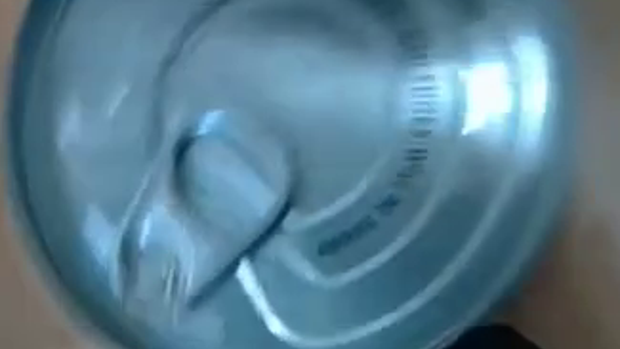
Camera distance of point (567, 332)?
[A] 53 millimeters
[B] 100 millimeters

B

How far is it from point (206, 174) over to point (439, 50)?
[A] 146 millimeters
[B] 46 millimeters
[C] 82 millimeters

B

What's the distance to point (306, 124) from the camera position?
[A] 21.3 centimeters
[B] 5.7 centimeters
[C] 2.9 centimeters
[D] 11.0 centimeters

D

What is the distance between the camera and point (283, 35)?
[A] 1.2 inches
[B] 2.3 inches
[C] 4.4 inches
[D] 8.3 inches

C

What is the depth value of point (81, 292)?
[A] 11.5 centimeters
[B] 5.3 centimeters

A

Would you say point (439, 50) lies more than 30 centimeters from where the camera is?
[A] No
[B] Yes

A

